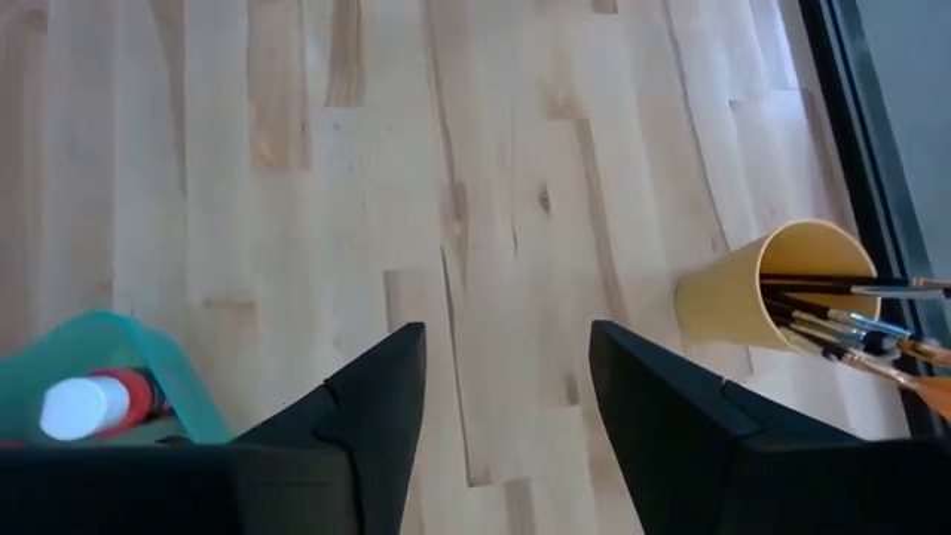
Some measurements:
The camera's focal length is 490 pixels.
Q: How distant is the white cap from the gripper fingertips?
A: 21.9 cm.
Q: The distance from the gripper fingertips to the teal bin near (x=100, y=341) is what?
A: 29.9 cm.
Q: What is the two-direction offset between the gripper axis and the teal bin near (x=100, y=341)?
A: Left 23.7 cm, down 9.1 cm.
